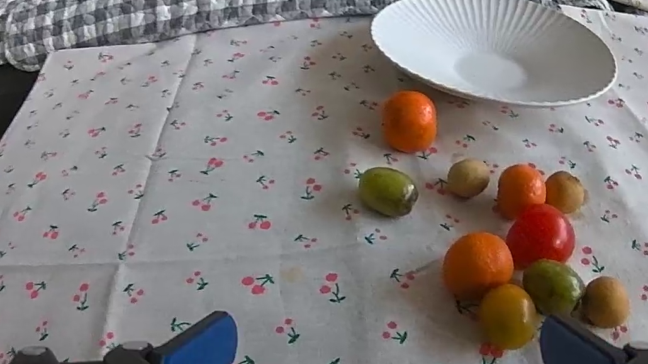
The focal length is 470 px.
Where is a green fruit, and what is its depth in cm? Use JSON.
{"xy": [388, 191], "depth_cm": 27.3}
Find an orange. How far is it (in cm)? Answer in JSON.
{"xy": [409, 120], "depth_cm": 30.6}
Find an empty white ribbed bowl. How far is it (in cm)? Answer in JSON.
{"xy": [493, 48], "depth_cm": 42.9}
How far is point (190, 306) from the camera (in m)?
0.235
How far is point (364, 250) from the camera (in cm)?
26.5
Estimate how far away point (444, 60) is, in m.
0.406
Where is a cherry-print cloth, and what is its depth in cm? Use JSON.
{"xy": [144, 174], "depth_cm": 30.5}
